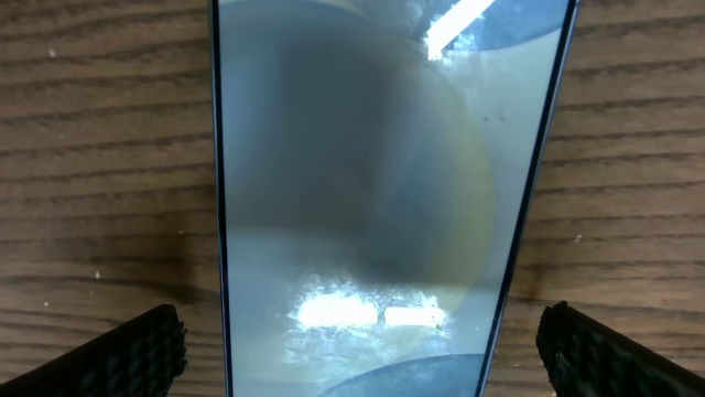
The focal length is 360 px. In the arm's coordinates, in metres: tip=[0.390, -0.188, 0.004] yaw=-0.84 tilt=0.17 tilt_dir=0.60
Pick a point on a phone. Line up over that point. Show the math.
Phone: pixel (386, 95)
Going straight down, the gripper lands at: (349, 315)
Error right in the picture ≈ 0.008 m
Error up in the picture ≈ 0.059 m
Picture right, in the arm's axes = (cos(yaw), sin(yaw)) = (cos(-0.84), sin(-0.84)) = (0.667, -0.745)
Picture up, in the arm's axes = (-sin(yaw), cos(yaw)) = (0.745, 0.667)
Move = error right × picture right + error up × picture up = 0.008 × (0.667, -0.745) + 0.059 × (0.745, 0.667) = (0.049, 0.033) m
Goal = tip + move = (0.390, -0.188) + (0.049, 0.033) = (0.439, -0.155) m
Length of the move = √(0.049² + 0.033²) = 0.059 m
Already lined up (within 0.02 m)? 0.059 ≥ 0.02, so no
